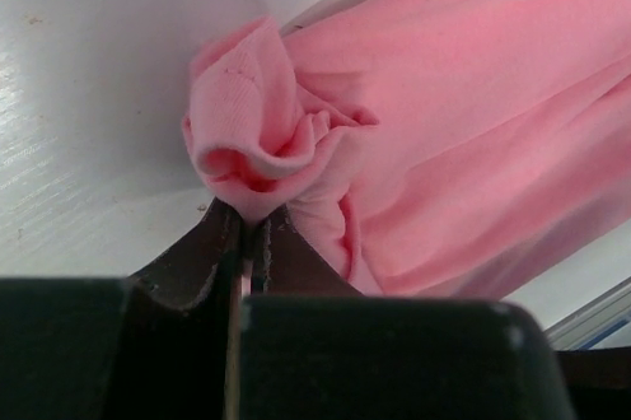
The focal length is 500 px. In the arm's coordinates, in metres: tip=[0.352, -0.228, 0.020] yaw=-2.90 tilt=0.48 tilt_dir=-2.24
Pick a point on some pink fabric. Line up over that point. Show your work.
Pink fabric: pixel (470, 124)
Where the gripper would land: (249, 183)
Error right in the picture ≈ 0.081 m
Error up in the picture ≈ 0.005 m
Picture right, in the arm's axes = (cos(yaw), sin(yaw)) = (cos(-2.90), sin(-2.90)) = (-0.971, -0.239)
Picture up, in the arm's axes = (-sin(yaw), cos(yaw)) = (0.239, -0.971)
Move = error right × picture right + error up × picture up = 0.081 × (-0.971, -0.239) + 0.005 × (0.239, -0.971) = (-0.077, -0.024) m
New position = tip + move = (0.352, -0.228) + (-0.077, -0.024) = (0.275, -0.252) m
Distance to move = √((-0.077)² + (-0.024)²) = 0.081 m
Lined up to begin with (within 0.02 m)? 0.081 ≥ 0.02, so no
